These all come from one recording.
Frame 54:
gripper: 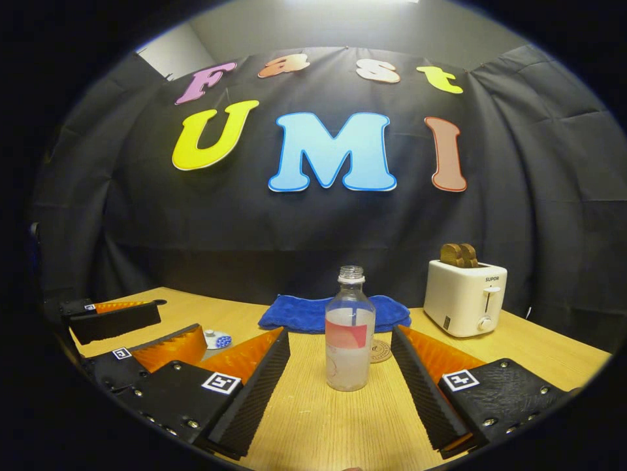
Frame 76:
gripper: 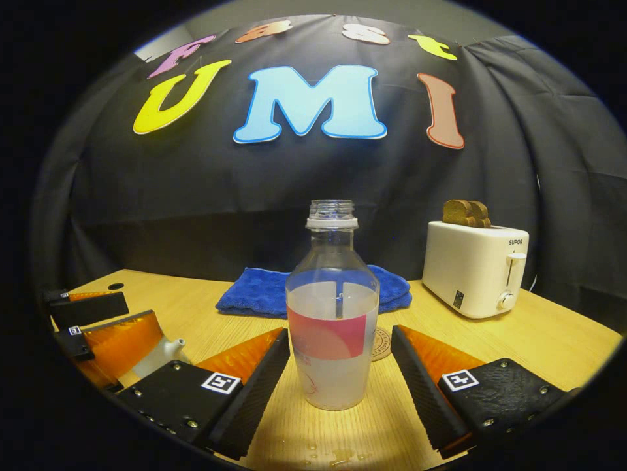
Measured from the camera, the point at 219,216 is 43.8 centimeters away.
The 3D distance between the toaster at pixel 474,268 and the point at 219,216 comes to 50.4 centimeters.
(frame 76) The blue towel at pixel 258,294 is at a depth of 33.9 centimeters.
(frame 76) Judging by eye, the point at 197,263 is 46.4 centimeters from the camera.
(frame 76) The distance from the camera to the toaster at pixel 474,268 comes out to 22.9 centimeters.
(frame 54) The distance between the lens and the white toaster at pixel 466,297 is 28.4 centimeters.
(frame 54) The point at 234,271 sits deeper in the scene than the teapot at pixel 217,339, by 35.1 centimeters.
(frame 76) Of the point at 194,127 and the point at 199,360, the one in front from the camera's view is the point at 199,360.
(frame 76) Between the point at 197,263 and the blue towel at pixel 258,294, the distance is 23.9 centimeters.
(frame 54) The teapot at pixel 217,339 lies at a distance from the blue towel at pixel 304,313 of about 25.7 centimeters.
